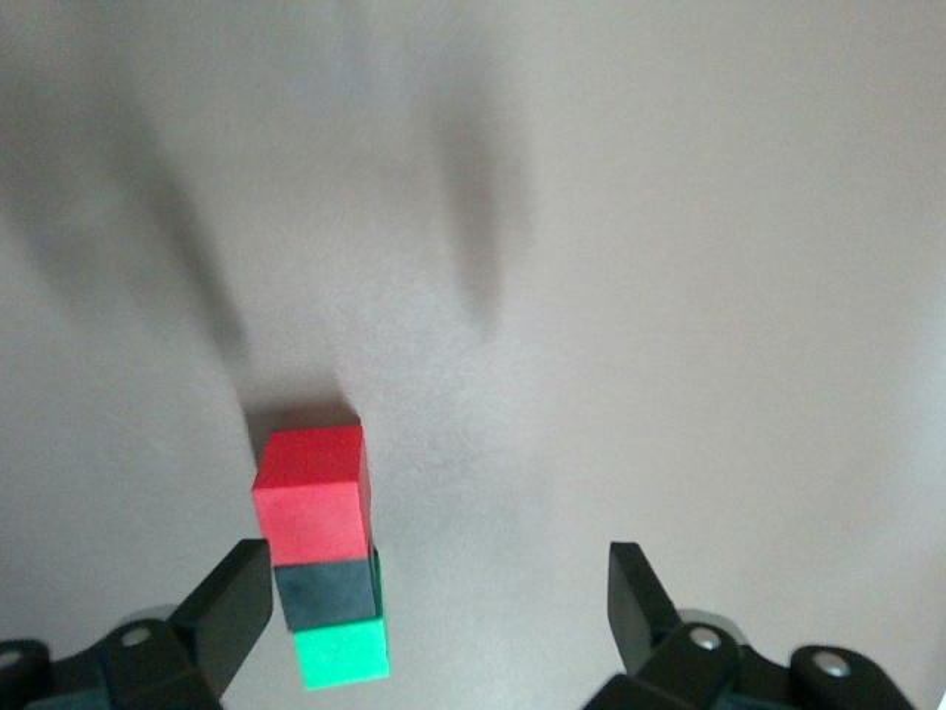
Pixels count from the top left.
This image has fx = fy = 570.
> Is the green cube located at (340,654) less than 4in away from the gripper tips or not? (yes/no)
yes
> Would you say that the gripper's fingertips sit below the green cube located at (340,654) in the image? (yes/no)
no
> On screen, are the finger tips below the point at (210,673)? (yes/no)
no
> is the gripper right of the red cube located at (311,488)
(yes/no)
yes
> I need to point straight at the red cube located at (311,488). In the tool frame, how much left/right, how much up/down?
left 4.1cm, then up 2.2cm
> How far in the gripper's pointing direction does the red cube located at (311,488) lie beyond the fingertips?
1.3cm
